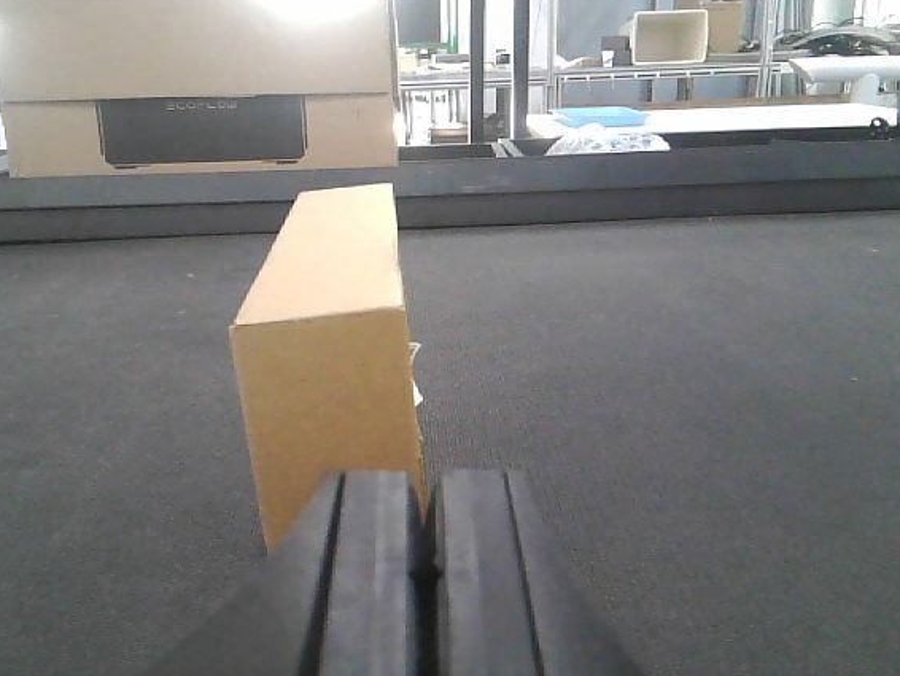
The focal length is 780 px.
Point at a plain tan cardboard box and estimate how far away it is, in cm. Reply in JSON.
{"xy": [329, 357], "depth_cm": 24.5}
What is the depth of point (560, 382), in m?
0.538
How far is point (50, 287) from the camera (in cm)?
79.5
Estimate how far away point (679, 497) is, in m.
0.403
